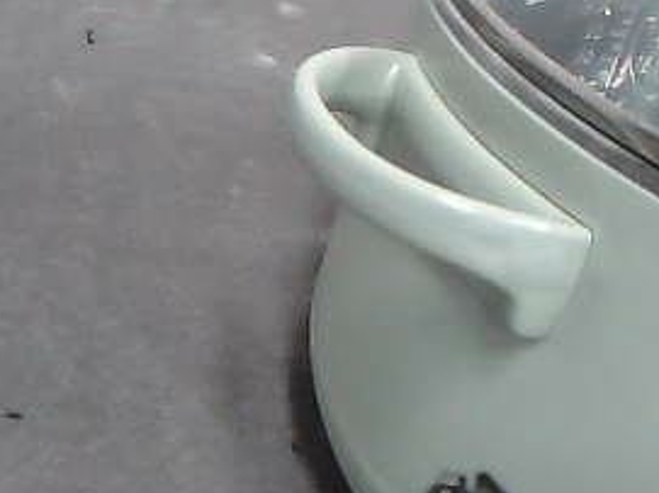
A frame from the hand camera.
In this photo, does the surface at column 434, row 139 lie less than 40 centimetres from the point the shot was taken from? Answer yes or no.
Yes
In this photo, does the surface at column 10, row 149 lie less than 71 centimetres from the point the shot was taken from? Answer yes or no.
Yes
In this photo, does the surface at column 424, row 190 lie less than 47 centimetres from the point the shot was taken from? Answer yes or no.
Yes
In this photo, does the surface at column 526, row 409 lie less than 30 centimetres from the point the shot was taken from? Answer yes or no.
Yes
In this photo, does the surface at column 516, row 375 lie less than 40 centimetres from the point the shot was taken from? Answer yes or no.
Yes
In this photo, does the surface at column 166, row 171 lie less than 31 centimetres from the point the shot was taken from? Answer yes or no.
No
